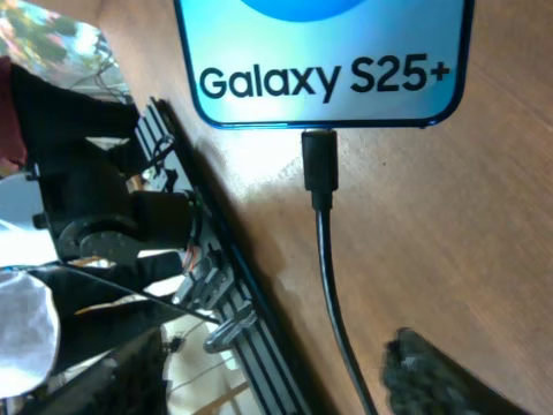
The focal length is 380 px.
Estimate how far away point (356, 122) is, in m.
0.100
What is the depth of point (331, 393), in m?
0.309
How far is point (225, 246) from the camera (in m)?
0.381
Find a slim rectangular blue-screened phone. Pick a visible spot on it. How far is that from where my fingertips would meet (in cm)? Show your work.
Where the fingertips would meet: at (281, 344), depth ≈ 9.5 cm
Slim rectangular blue-screened phone: at (325, 63), depth ≈ 9.6 cm
Ahead = object depth − fingertip depth = 9.6 − 9.5 = 0.1 cm
Right of the fingertips ≈ 1.1 cm
Down from the fingertips ≈ -7.1 cm
Straight-line distance = √(ahead² + right² + down²) = √(0.1² + 1.1² + (-7.1)²) = 7.2 cm
